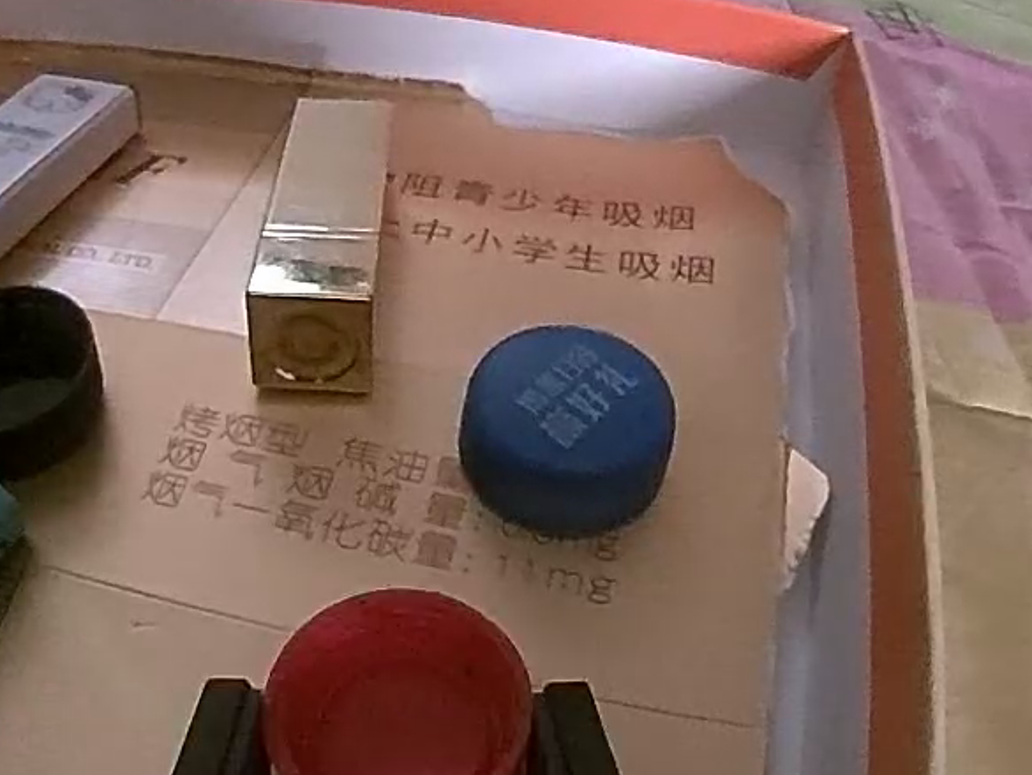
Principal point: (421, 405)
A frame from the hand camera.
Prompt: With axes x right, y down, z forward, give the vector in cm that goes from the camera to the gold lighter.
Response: -1.3, -2.1, 15.2

